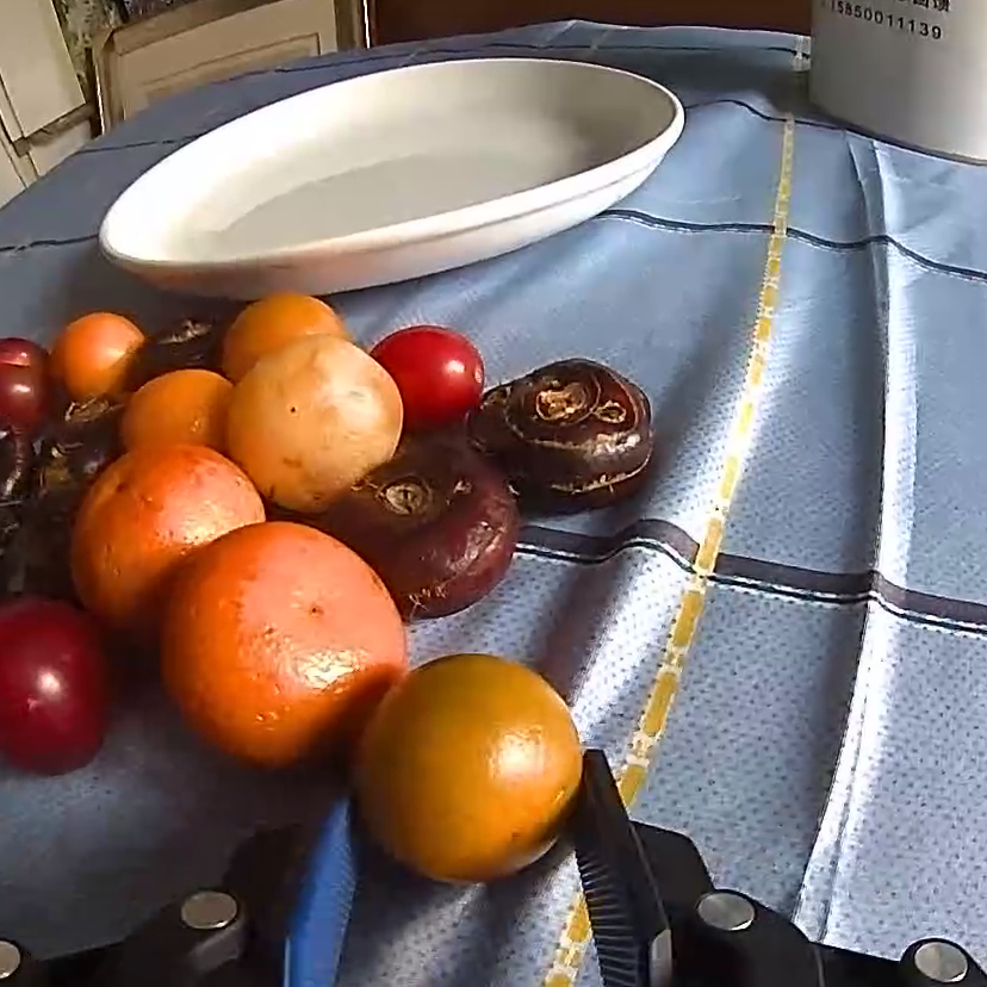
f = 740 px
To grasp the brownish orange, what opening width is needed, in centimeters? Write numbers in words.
Three centimetres

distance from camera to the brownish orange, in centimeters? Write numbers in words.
Ten centimetres

